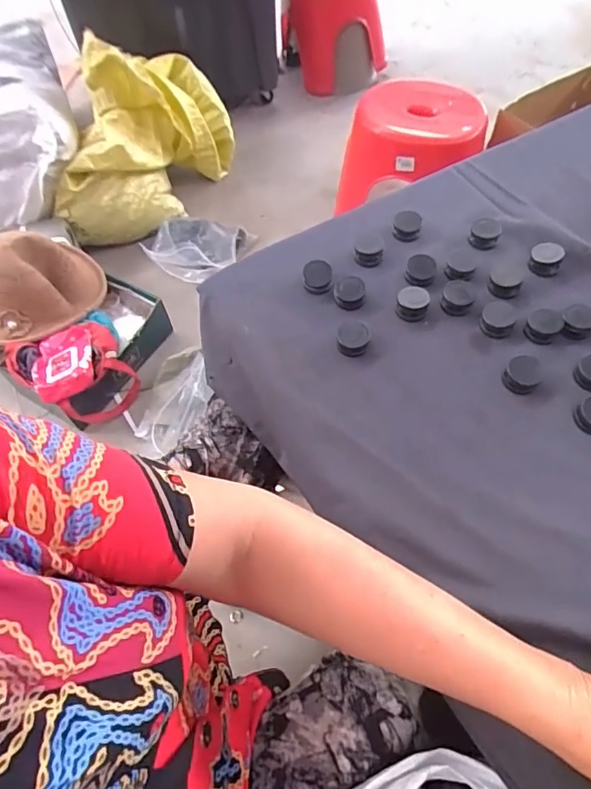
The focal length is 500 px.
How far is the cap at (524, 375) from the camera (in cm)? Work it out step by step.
Edge pixels: (521, 355), (521, 395)
Physical size ≈ 3.9 cm
Size in the image = 395 - 355 = 40 px
Depth = focal length · physical size / size in the image = 500 · 3.9 / 40 = 48.8 cm
